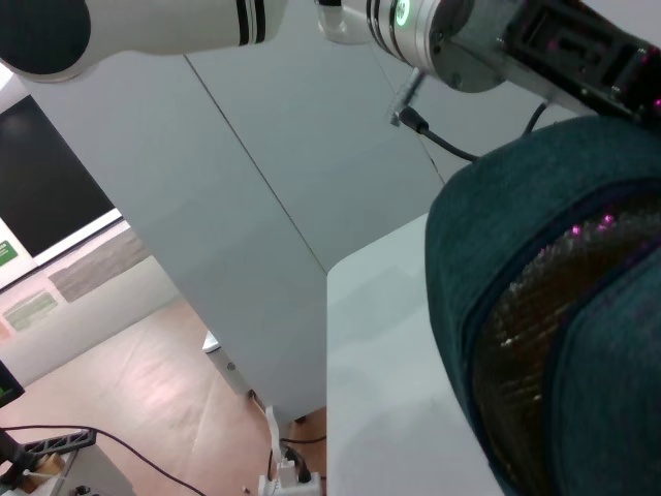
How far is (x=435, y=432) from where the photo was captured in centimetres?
37.9

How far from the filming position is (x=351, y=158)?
5.089 ft

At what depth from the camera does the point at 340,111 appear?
4.959 feet

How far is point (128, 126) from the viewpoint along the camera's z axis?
1554mm

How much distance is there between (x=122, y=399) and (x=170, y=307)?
850mm

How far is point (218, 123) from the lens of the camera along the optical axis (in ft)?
5.051

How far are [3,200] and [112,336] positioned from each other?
2.356 m

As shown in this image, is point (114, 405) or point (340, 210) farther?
point (114, 405)

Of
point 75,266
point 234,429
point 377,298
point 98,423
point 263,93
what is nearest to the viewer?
point 377,298

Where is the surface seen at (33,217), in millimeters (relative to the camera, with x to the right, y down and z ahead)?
(-2534, -272, 5264)

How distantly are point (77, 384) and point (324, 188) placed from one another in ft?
7.145

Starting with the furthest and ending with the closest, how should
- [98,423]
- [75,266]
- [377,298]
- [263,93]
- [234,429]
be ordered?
[75,266] > [98,423] > [234,429] > [263,93] > [377,298]

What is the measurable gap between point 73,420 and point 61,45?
2745 millimetres

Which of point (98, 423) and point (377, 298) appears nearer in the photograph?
point (377, 298)

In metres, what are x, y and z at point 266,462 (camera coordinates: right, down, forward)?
(-0.200, 0.600, 1.776)

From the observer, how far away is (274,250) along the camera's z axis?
5.405ft

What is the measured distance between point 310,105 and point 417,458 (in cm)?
124.2

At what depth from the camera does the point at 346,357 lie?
518 millimetres

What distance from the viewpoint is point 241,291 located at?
169.6 cm

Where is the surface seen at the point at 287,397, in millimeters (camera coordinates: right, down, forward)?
(-144, 424, 1804)

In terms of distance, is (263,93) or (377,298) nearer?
(377,298)

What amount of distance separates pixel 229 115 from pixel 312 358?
69.7 cm

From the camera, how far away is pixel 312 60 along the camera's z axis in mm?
1475
